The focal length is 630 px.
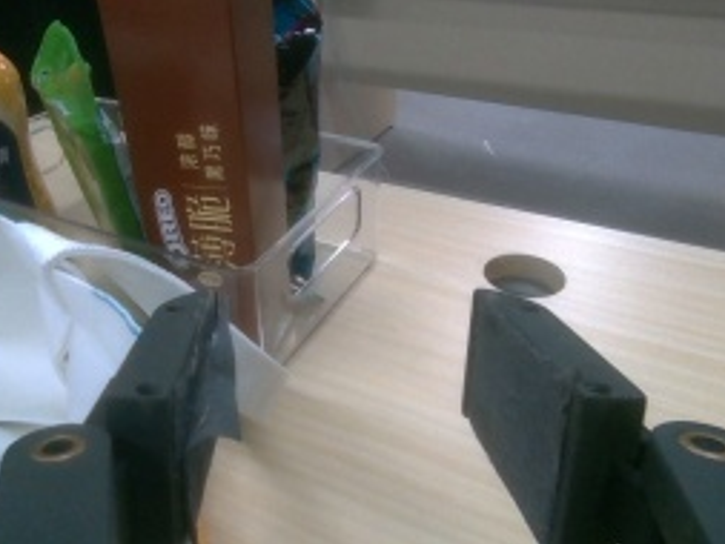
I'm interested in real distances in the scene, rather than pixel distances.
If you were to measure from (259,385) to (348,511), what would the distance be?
0.220ft

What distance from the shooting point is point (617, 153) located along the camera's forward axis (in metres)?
2.165

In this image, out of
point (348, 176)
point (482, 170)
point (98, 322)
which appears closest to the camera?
point (98, 322)

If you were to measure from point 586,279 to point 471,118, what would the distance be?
208.8 centimetres

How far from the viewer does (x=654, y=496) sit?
67mm

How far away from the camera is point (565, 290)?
0.394 m

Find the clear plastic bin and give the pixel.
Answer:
(333,244)

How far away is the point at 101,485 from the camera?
0.187ft

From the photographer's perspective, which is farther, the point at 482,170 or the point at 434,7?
the point at 482,170

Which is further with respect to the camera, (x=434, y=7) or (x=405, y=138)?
(x=405, y=138)

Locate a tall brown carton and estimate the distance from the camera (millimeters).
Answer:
(204,124), 246 millimeters

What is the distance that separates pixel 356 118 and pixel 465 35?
576 mm

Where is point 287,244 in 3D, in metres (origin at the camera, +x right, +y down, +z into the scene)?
(-0.037, -0.013, 0.303)

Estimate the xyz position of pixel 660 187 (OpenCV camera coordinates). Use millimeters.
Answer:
(876, -249, 1978)

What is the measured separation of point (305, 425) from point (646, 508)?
0.785ft

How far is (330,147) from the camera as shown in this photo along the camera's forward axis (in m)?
0.392

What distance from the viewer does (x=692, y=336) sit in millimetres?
359

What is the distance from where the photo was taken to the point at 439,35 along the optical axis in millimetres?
1574

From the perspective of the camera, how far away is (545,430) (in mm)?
77
